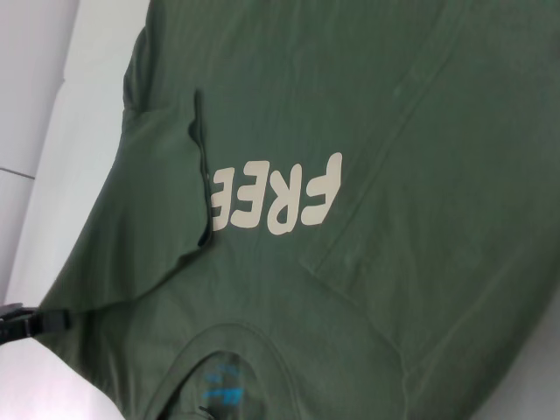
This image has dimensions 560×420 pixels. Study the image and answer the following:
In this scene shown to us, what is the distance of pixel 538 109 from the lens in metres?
0.251

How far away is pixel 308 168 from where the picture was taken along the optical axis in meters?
0.363

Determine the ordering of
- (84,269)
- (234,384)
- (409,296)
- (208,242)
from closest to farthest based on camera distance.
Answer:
(409,296) → (234,384) → (208,242) → (84,269)

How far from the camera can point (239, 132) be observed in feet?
1.434

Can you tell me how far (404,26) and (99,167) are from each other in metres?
0.448

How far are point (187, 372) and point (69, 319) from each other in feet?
0.566

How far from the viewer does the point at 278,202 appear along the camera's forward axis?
1.239ft

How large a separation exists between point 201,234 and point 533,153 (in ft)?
0.878

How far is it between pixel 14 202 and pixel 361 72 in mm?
687

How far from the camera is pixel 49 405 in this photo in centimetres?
59.2

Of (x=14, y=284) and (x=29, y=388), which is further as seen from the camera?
(x=14, y=284)

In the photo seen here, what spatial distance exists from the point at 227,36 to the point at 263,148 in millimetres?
144

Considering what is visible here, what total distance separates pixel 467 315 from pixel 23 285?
26.90 inches

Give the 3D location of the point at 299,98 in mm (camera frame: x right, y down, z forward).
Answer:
(11, -83, 389)

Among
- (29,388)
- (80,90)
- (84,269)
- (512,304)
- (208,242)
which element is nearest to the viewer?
(512,304)

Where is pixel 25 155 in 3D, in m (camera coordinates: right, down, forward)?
(-0.411, -0.090, 0.849)

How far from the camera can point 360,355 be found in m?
0.293

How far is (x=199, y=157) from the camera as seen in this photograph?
470 millimetres

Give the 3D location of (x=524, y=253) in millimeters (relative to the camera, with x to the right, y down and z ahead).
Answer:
(107, 19, 240)

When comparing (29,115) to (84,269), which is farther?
(29,115)

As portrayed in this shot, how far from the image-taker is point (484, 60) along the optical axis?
11.00 inches

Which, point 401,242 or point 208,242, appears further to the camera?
point 208,242

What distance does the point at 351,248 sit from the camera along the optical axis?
0.316m
